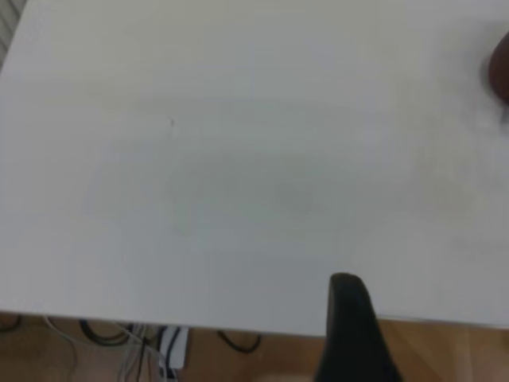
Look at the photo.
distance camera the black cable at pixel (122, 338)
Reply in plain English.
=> The black cable at pixel (122, 338) sits 150.0cm from the camera.
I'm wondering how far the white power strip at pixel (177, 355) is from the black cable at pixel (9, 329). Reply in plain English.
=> From the black cable at pixel (9, 329) to the white power strip at pixel (177, 355) it is 53.2cm.
